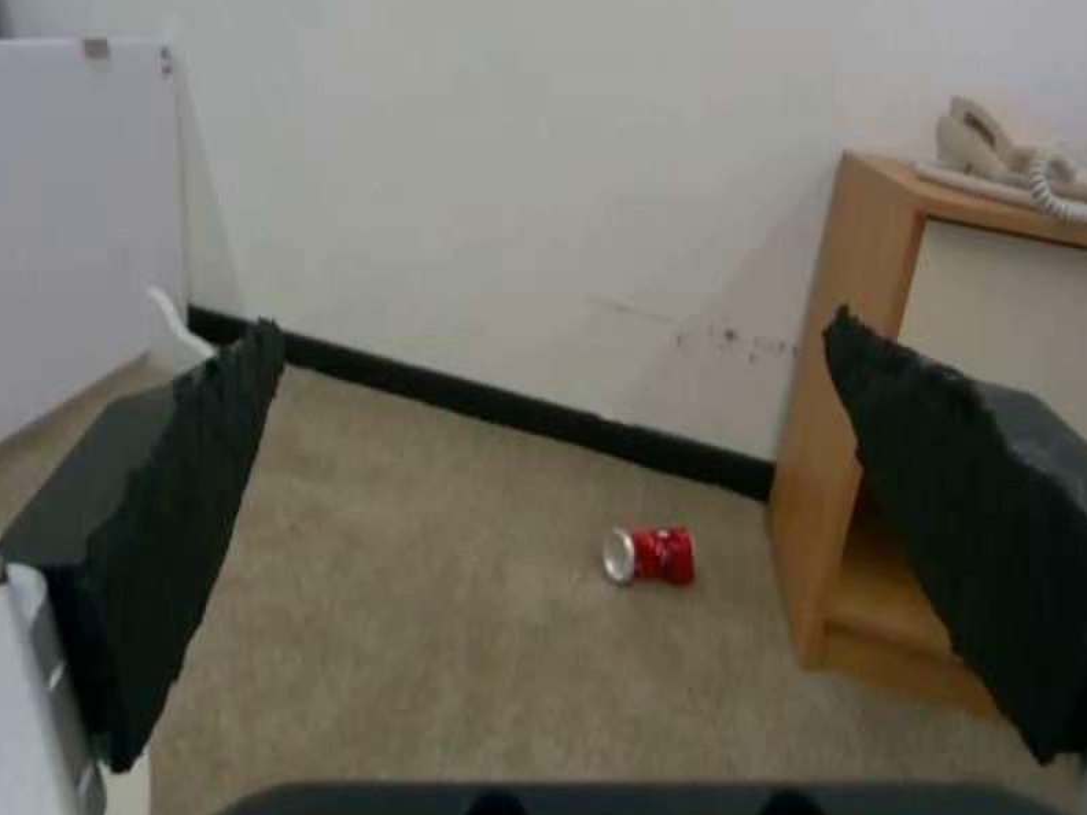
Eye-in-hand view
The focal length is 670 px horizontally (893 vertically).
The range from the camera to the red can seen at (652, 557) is 886 millimeters.
